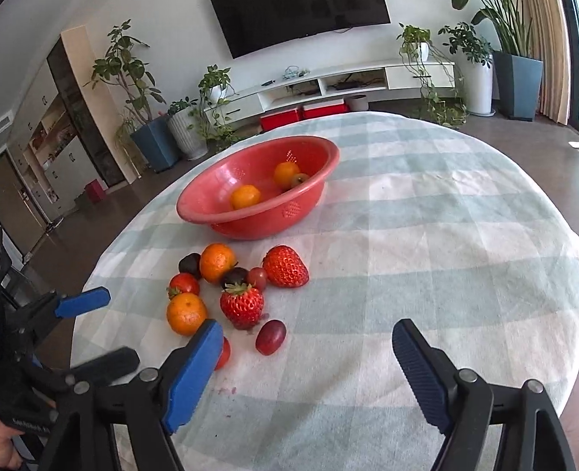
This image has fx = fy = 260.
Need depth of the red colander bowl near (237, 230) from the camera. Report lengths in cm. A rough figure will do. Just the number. 27
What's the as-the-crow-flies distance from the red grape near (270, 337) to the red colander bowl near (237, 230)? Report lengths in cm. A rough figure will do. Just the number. 13
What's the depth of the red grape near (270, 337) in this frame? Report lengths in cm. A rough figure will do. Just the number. 18
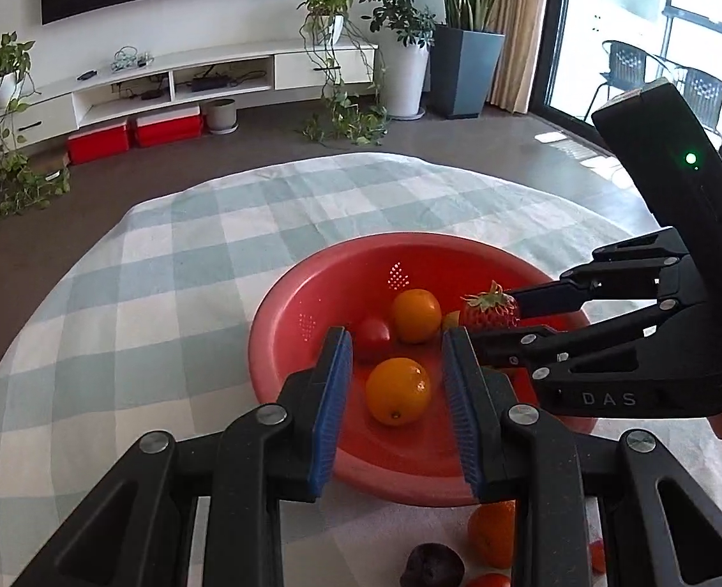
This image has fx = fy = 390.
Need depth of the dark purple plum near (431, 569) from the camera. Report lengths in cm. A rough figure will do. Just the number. 15
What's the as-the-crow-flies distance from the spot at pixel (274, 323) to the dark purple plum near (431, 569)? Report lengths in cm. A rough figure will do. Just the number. 16
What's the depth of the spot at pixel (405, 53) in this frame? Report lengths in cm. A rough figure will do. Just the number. 215
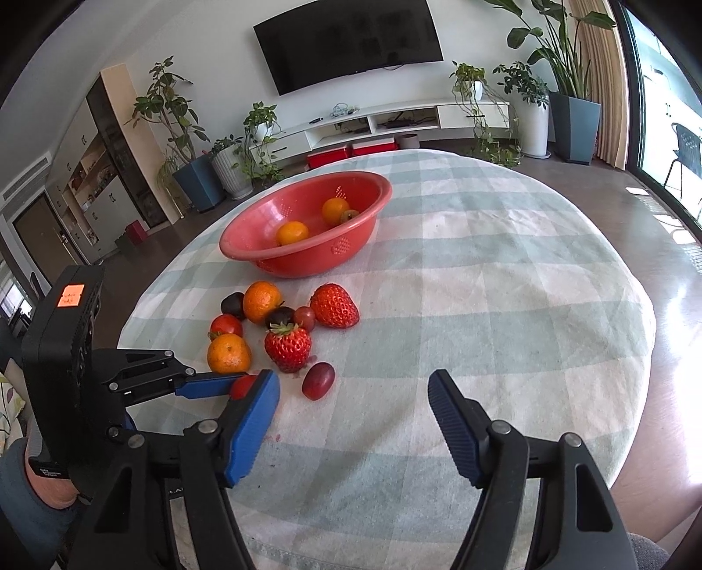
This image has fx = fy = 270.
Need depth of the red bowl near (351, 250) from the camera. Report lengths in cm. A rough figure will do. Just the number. 26
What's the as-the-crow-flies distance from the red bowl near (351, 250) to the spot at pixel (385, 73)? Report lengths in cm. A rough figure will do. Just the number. 267
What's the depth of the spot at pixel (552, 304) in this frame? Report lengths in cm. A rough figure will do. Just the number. 19
